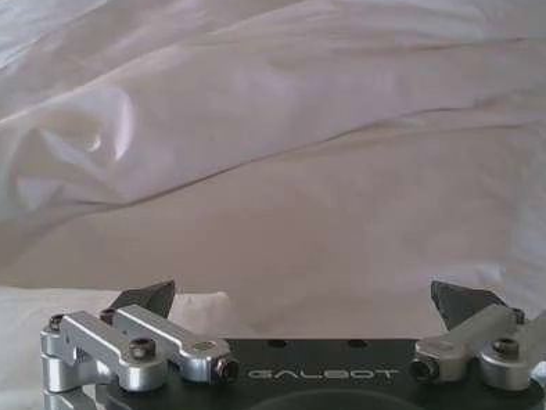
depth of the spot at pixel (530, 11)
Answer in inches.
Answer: 29.9
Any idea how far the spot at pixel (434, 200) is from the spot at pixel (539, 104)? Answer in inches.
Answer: 13.1
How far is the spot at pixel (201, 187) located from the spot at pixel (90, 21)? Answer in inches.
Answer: 23.6
